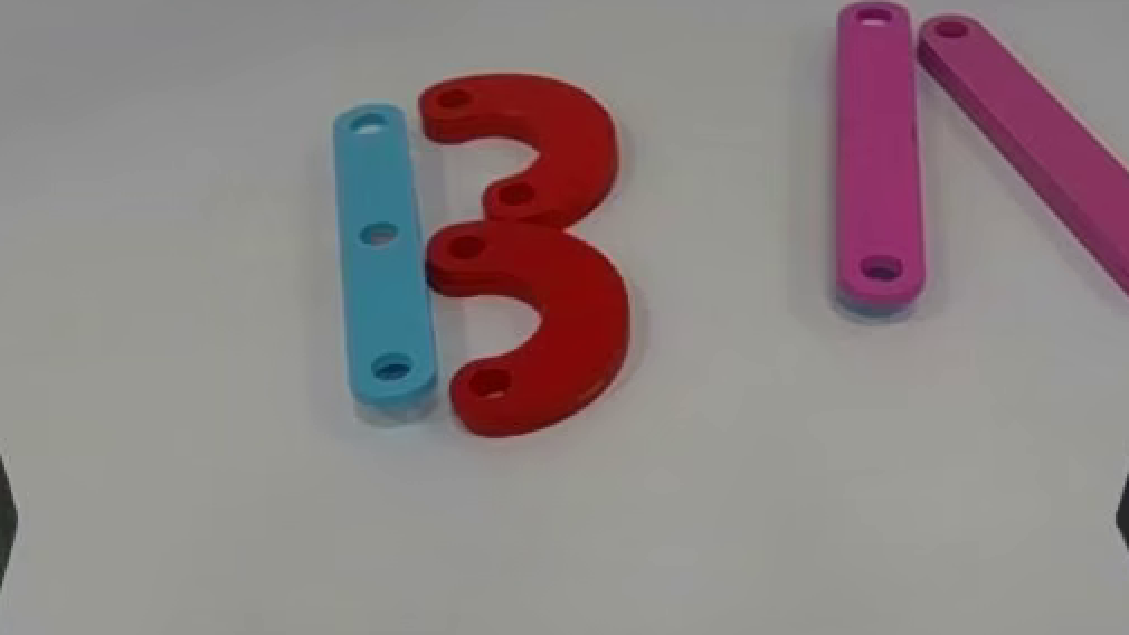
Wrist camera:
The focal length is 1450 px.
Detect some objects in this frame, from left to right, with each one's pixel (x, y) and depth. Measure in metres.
- light blue plastic strip: [390, 343], 0.322 m
- red curved plastic piece: [575, 352], 0.318 m
- red curved plastic piece: [575, 164], 0.368 m
- pink plastic strip: [879, 258], 0.324 m

